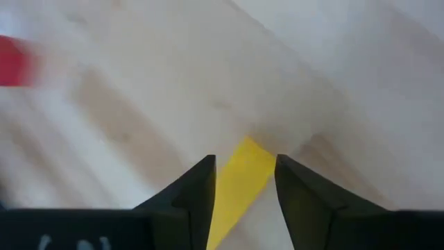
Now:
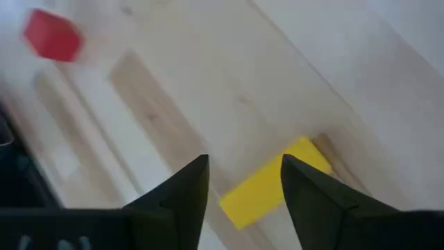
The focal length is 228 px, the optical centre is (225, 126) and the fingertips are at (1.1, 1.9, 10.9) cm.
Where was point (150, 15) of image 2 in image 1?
[106, 23]
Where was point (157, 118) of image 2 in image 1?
[128, 136]
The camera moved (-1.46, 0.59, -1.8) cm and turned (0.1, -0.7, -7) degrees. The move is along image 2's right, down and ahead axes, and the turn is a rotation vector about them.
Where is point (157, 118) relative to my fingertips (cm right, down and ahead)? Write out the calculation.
Match in image 1: (128, 136)
Lens distortion: small
Corrected for the turn = (128, 136) rotated by (-0.1, 0.7, 7) degrees = (131, 125)
Disparity in x = 131 − 157 = -26 px
Pixels from centre = 131 − 225 = -94 px
Depth = (focal length × move right − pixels from centre × move ahead) / disparity = (228 × (-1.46) − (-94) × (-1.8)) / (-26) = (-332.88 − 169.2) / (-26) = -502.08 / (-26) = 19.3 cm
Right of the camera = (x − centre x) × depth / focal length = (157 − 225) × 19.3 / 228 = -5.8 cm
Down from the camera = (y − centre y) × depth / focal length = (118 − 126) × 19.3 / 228 = -0.7 cm
From the fingertips = (right, down, depth) − fingertips = (-5.8, -0.7, 19.3) − (1.1, 1.9, 10.9) = (-6.9, -2.6, 8.4) cm
Between the fingers? no
